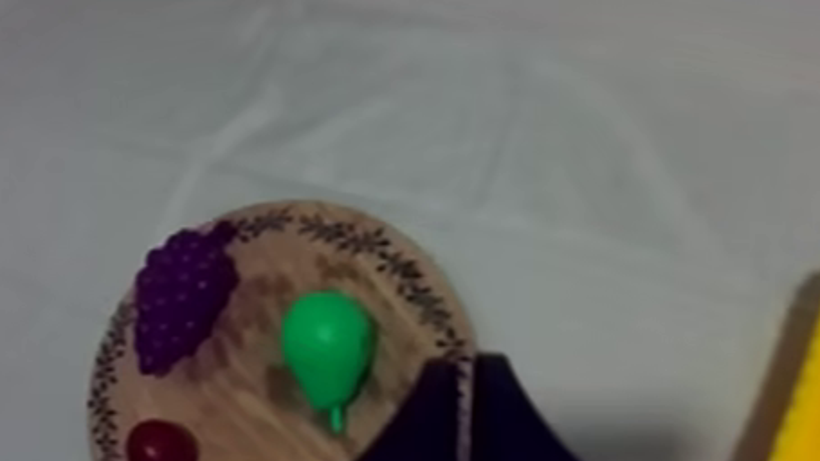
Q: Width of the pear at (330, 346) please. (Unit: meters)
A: 0.060 meters
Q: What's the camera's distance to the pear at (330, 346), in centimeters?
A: 42.6 centimeters
